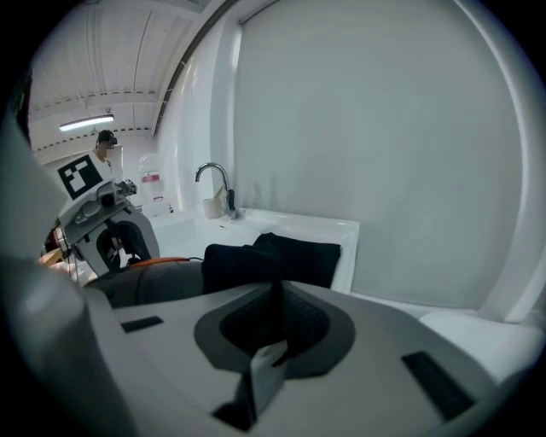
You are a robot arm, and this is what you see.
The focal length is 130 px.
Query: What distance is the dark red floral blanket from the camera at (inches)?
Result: This photo doesn't show any dark red floral blanket.
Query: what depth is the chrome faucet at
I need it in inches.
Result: It's 19.8 in away.
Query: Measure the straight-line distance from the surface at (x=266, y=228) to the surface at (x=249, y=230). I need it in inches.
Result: They're about 2.6 in apart.
